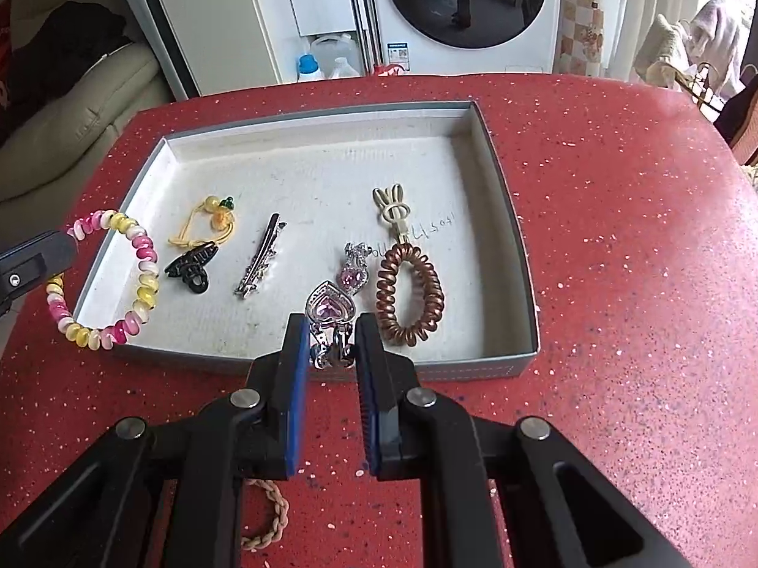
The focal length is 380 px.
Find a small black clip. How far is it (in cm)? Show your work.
Position in the image: (187, 268)
Edge pixels: (183, 282), (210, 241)
Span in pixels = sqrt((210 - 183)^2 + (282 - 241)^2) = 49 px
True span ≈ 3.5 cm
Distance = focal length * true span / span in pixels = 380 * 3.5 / 49 = 27.1 cm
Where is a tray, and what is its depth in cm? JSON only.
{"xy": [313, 169], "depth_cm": 30.9}
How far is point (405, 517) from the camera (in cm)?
14.5
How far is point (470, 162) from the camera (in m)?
0.280
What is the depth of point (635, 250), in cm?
20.4
